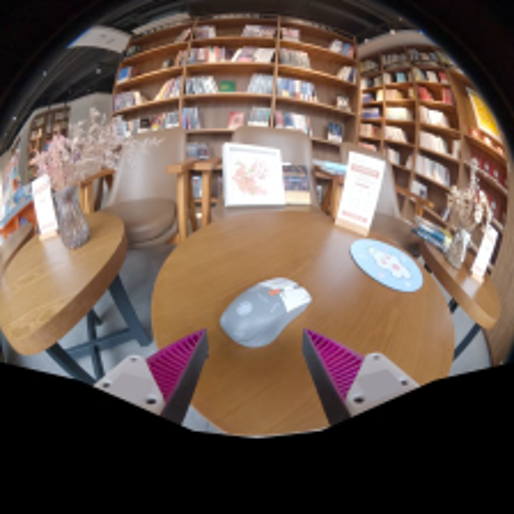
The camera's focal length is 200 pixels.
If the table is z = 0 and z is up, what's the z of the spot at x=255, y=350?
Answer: 0.0 centimeters
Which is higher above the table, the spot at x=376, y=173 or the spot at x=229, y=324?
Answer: The spot at x=376, y=173
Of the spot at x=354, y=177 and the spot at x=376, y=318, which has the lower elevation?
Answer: The spot at x=376, y=318
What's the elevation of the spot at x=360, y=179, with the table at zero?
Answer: 14.6 centimeters
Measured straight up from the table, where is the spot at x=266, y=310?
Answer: 3.5 centimeters
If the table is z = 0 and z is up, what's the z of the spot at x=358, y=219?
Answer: 3.4 centimeters
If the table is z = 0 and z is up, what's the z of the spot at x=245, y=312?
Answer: 3.1 centimeters
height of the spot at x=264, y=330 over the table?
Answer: 2.1 centimeters
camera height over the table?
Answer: 20.7 centimeters
